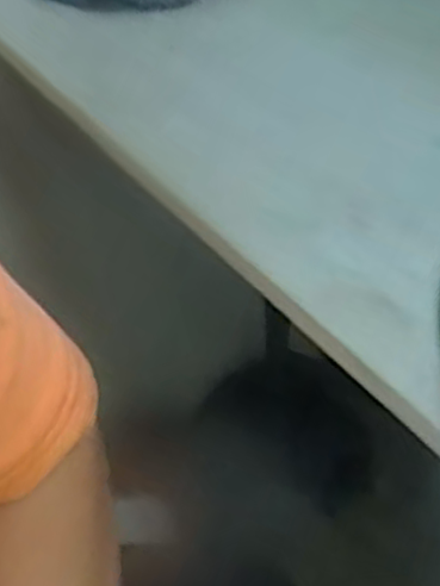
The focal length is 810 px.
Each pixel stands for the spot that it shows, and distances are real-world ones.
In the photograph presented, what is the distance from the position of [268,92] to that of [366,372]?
166mm

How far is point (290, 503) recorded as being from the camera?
102.5 cm

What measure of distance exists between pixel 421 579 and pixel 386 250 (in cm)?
74.9

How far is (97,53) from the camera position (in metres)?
0.41

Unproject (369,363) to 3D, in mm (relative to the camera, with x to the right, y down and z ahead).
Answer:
(56, 27, 302)

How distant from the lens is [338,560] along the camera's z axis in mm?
992

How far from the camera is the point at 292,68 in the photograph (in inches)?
16.58

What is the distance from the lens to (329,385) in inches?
39.52

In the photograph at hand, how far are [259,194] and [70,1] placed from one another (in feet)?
0.57

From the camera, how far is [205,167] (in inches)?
14.24

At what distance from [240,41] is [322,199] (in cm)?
13.5

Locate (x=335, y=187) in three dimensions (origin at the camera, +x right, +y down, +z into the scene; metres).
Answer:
(0.050, -0.044, 0.350)

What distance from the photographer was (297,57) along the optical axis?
42.5 centimetres

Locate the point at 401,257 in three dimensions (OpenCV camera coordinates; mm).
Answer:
(72, -13, 324)

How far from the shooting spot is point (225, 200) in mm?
346

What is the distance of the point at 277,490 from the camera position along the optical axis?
3.379 ft

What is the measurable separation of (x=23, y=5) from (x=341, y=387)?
0.67 metres
